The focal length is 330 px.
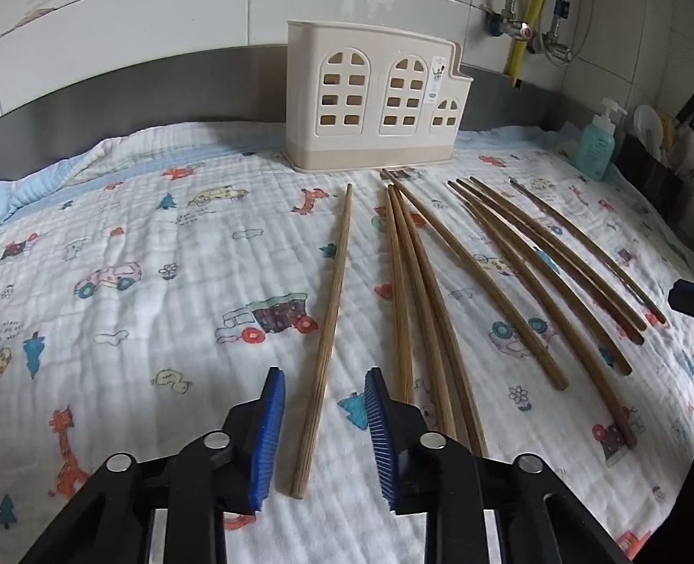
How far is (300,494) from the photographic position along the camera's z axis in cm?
10.9

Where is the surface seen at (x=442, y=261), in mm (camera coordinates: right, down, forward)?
(66, -15, 224)

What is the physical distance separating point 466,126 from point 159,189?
0.471 metres

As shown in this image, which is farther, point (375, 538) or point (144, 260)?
point (144, 260)

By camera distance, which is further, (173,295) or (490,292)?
(490,292)

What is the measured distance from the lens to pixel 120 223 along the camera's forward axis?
218 mm

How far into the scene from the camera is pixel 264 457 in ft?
0.243

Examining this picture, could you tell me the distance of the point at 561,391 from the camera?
0.156m

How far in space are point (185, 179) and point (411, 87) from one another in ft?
0.743

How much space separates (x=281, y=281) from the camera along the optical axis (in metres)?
0.193

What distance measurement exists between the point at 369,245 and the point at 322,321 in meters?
0.075

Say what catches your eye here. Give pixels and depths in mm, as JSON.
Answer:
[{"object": "printed cloth", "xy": [118, 246], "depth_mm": 199}, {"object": "cream holder", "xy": [370, 101], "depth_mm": 266}]

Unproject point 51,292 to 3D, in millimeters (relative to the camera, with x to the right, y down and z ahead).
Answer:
(-203, 5, 160)

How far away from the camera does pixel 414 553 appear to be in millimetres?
96

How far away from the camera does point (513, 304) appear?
20.2 cm

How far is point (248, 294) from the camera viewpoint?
182 millimetres

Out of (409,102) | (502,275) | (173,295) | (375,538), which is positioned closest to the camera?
(375,538)

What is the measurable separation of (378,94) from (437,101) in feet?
0.236
